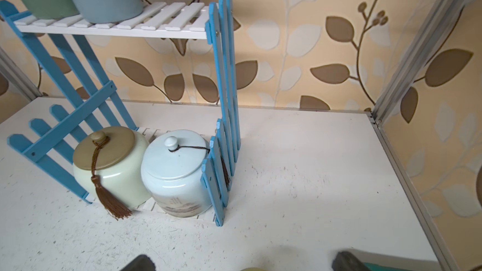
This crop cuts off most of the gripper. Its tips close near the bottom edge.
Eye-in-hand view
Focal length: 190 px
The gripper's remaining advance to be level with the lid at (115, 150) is 21.9 cm.
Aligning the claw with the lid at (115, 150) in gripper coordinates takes 21.1 cm left and 3.7 cm down.
